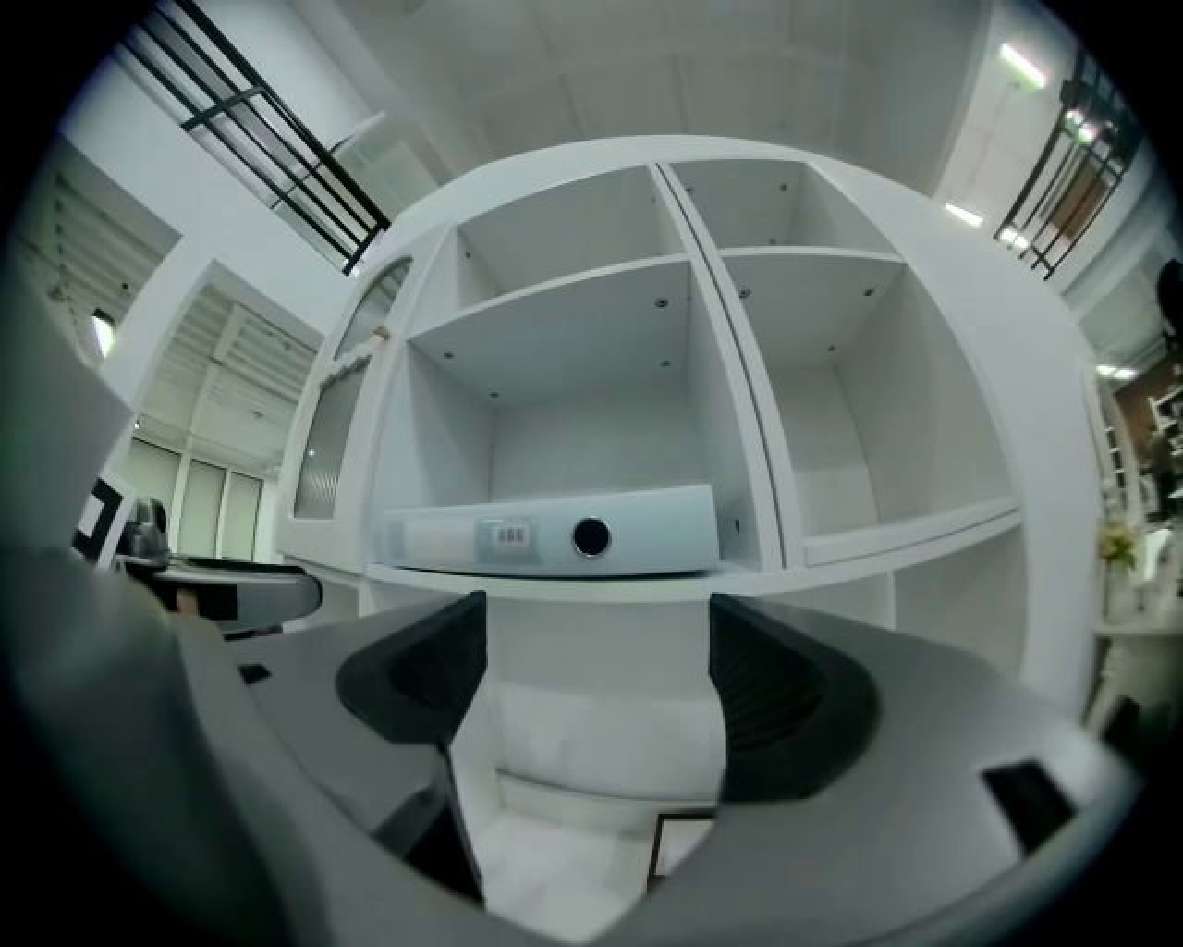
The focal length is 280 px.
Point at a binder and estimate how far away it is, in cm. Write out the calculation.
Position in the image: (555, 531)
Endpoints: (543, 497), (550, 578)
Apparent size = √((550 - 543)² + (578 - 497)²) = 81 px
True size ≈ 6.2 cm
Distance = focal length × true size / apparent size = 280 × 6.2 / 81 = 21.4 cm
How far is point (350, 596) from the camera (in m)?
0.429
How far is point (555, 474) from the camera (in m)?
0.493
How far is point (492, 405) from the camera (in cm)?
54.5
